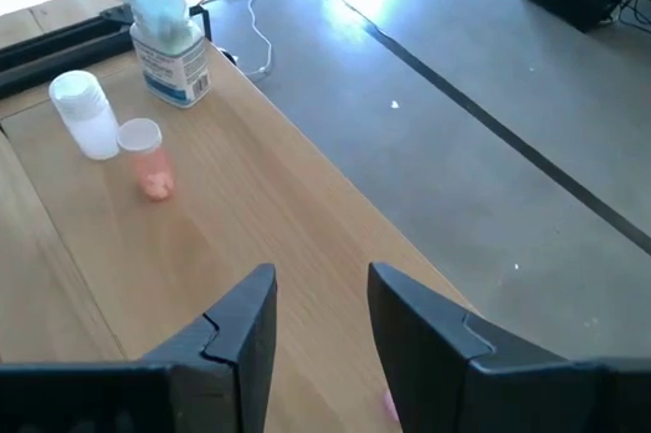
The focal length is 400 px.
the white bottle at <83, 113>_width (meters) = 0.033
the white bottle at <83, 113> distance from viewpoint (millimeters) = 272
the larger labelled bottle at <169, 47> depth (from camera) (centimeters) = 29.6
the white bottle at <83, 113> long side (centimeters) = 6.6
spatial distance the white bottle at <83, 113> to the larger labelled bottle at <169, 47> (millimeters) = 78
